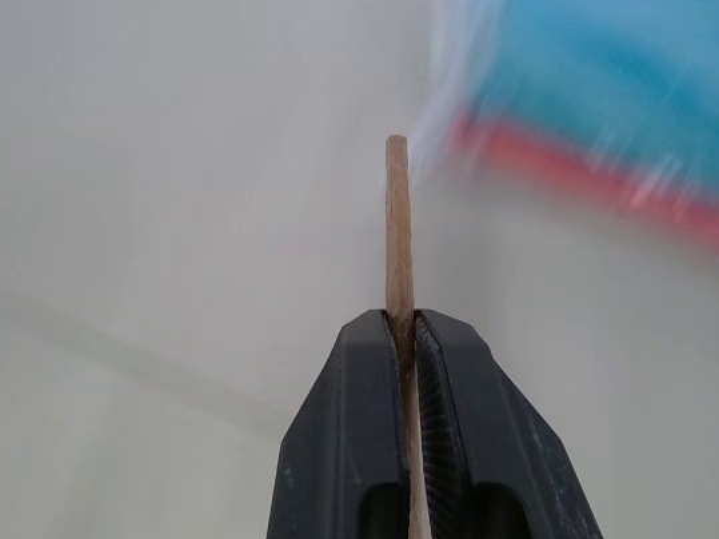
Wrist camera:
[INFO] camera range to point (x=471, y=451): 61mm
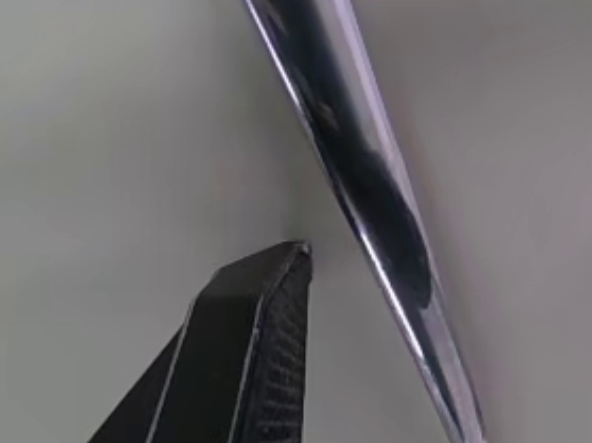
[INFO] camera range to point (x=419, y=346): 109mm
